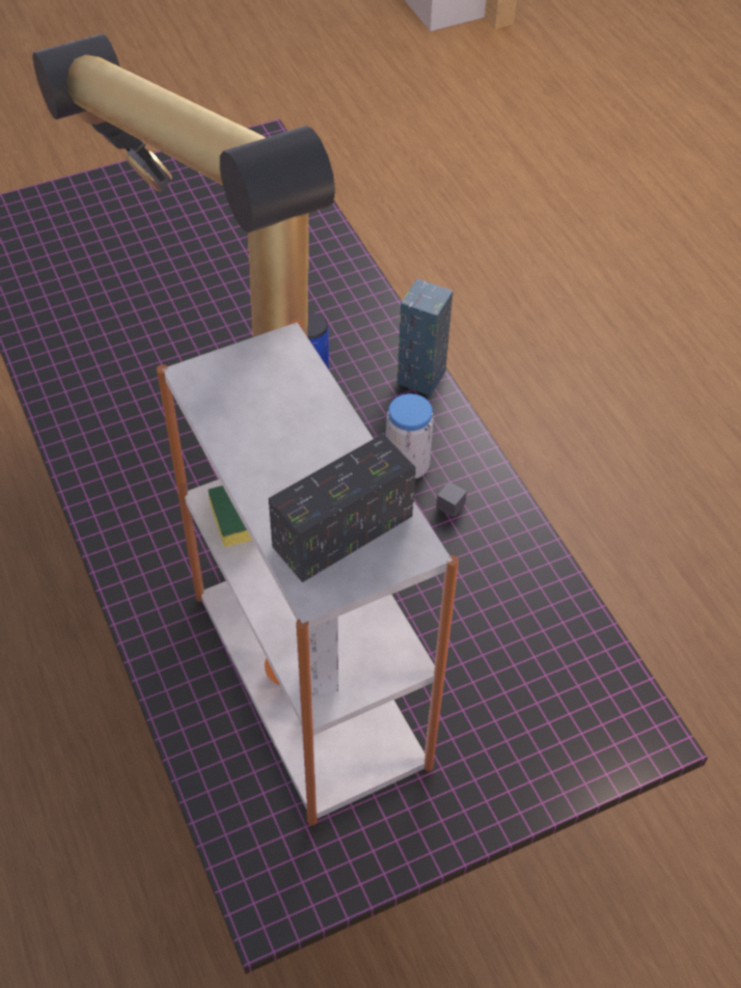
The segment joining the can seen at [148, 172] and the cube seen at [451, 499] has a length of 0.77 meters.
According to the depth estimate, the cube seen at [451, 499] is 2.21 meters from the camera.
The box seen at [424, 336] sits 2.29 meters from the camera.
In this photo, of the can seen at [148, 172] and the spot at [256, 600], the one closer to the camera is the spot at [256, 600].
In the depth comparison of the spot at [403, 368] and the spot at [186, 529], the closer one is the spot at [186, 529].
